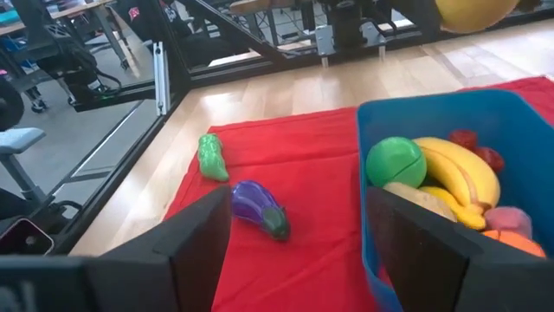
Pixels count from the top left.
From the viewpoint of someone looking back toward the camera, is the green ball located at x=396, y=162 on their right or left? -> Left.
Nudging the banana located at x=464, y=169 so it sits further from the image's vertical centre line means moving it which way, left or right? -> Right.
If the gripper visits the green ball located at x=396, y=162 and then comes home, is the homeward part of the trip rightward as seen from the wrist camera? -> No.
